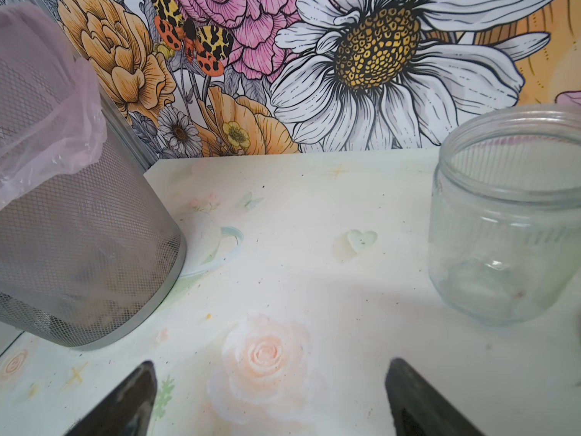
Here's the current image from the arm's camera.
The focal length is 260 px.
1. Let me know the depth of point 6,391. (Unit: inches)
Roughly 11.7 inches.
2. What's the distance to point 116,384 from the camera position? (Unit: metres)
The depth is 0.264 metres.
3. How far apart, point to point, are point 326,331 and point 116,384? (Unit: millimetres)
They're about 235 millimetres apart.
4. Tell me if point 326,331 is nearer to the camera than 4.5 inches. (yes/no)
No
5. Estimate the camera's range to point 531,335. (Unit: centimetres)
Maybe 20.4 centimetres.
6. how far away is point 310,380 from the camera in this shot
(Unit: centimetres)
22.0 centimetres or so.
